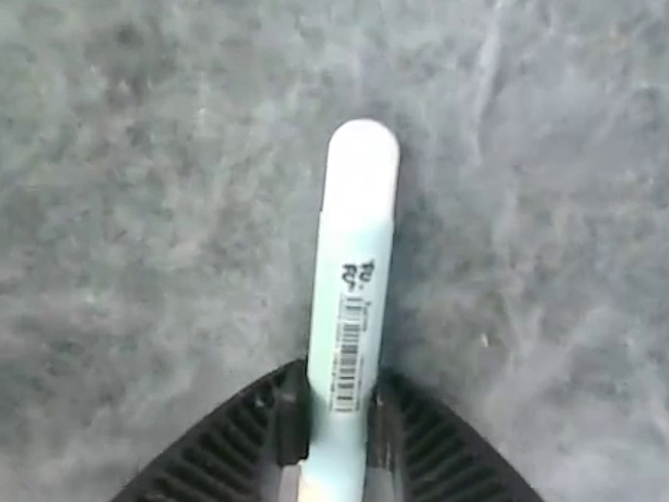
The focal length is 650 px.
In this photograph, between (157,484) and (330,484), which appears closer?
(157,484)

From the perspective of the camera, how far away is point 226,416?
10.7cm

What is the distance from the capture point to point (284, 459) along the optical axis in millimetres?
111

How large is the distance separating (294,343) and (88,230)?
42 millimetres

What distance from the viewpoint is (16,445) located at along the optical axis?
135 millimetres

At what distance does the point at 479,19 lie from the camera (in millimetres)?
107

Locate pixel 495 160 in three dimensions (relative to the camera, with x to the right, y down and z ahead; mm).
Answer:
(28, -16, 110)

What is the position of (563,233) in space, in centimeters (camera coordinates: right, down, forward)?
(4.0, -0.3, 11.2)

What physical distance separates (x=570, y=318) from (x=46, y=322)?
9.7cm

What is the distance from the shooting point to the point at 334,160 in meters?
0.107

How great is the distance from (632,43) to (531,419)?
0.069 metres

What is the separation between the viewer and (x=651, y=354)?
0.115 m

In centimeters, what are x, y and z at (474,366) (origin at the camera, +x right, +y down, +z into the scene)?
(2.6, 2.2, 12.0)

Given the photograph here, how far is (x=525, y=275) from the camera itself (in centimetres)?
11.4

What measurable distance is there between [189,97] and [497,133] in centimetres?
5.3

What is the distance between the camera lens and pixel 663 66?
0.104 m

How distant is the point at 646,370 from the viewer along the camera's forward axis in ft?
0.379

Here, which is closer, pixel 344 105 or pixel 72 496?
pixel 344 105

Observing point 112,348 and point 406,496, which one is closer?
point 406,496

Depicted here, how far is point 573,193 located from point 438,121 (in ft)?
0.086

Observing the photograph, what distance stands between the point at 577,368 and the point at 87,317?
0.092 meters
